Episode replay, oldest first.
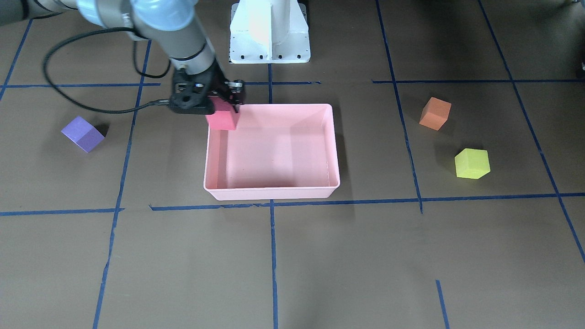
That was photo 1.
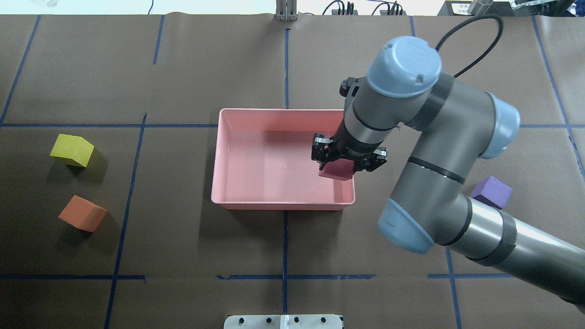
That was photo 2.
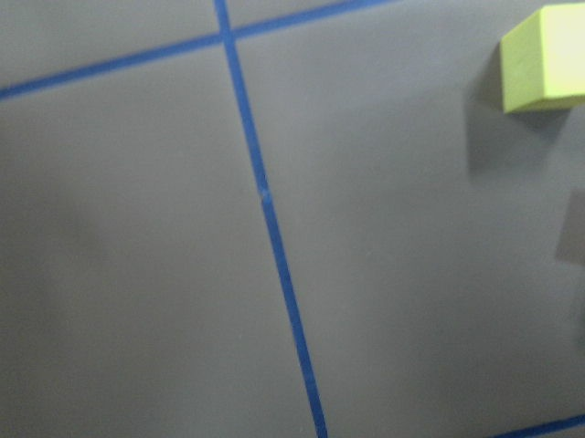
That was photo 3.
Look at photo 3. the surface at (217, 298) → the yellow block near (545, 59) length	0.31 m.
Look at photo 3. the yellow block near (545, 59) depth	0.30 m.
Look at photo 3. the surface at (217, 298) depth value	0.37 m.
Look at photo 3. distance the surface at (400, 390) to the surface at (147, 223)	0.27 m.
